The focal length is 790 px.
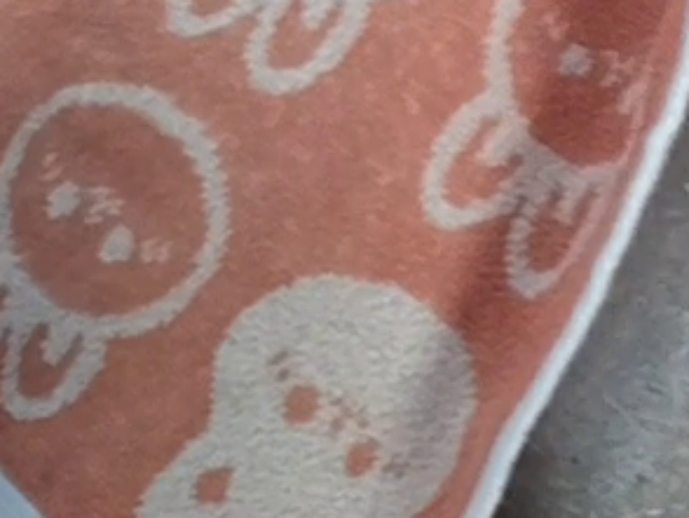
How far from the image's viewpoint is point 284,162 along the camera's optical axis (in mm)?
141

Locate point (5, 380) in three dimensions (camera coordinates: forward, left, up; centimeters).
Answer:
(14.4, 6.7, -2.3)

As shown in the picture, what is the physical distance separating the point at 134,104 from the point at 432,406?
7.8 cm

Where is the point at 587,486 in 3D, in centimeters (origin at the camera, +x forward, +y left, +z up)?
(13.3, -4.4, -3.9)

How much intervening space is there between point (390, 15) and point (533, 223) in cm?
4.6

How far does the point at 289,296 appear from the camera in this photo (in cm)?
13.9

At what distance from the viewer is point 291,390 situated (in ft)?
0.454

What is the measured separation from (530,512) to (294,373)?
50 mm

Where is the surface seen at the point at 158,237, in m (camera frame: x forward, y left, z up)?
(0.143, 0.034, 0.004)

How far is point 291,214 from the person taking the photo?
0.461 ft

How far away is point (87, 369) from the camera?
0.466 ft

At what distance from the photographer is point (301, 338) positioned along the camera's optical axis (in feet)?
0.454

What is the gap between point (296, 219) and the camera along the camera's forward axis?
0.141 m

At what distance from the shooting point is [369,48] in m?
0.142

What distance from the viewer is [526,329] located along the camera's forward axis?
5.24 inches

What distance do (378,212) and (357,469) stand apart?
46 mm

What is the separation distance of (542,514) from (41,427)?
0.096m

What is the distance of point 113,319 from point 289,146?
46 millimetres
